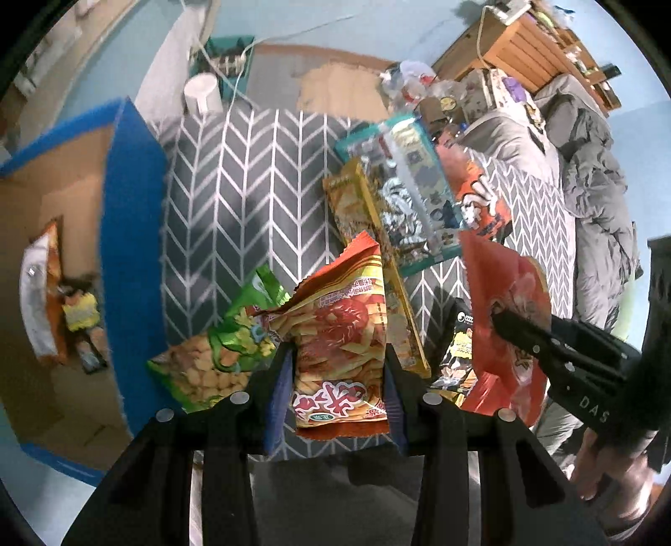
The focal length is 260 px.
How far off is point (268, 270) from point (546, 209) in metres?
0.515

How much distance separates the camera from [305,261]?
0.248m

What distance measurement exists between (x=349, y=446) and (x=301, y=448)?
0.057 metres

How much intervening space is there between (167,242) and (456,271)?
0.328 metres

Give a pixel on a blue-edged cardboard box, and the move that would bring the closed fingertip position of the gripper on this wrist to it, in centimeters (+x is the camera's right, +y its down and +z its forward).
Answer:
(130, 235), offset (-15.2, -7.0, 1.6)

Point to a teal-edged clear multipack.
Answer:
(413, 185)

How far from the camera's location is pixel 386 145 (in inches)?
9.19

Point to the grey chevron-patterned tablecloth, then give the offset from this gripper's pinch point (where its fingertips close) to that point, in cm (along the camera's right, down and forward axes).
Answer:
(235, 189), offset (-9.7, -12.8, 10.0)

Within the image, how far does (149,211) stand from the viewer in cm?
18.2

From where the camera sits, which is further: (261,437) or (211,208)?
(211,208)

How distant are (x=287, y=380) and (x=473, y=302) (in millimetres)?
129

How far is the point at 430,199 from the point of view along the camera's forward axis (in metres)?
0.232

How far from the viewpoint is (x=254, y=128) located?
232 millimetres

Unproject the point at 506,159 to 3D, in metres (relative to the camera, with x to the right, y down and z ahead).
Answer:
(0.657, -0.467, 0.730)

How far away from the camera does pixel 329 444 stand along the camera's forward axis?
0.253 m

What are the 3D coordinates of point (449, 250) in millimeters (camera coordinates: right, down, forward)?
(119, -33, 244)

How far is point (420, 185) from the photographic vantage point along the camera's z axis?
23.2 centimetres

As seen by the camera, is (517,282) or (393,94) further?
(393,94)

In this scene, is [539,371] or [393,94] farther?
[393,94]

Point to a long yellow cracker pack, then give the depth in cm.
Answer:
[357, 210], 22.8 cm

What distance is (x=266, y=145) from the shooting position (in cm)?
23.7

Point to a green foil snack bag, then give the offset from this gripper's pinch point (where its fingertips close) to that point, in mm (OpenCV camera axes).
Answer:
(218, 349), offset (-85, 14, 42)
